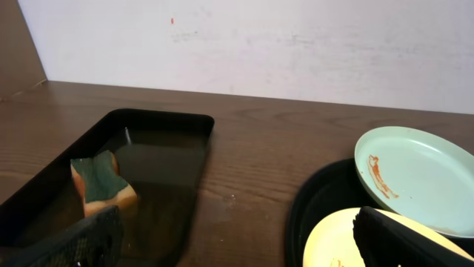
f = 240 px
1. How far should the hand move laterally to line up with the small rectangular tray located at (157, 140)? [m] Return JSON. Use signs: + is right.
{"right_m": -0.144}
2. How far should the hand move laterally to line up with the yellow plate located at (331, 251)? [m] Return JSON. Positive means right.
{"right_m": 0.100}
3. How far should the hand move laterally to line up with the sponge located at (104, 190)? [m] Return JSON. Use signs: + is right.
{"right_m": -0.164}
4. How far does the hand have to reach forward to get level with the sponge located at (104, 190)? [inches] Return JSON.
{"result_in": 6.4}
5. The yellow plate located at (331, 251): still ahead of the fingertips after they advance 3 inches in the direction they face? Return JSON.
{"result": true}
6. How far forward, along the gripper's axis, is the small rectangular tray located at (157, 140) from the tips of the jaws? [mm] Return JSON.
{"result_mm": 305}
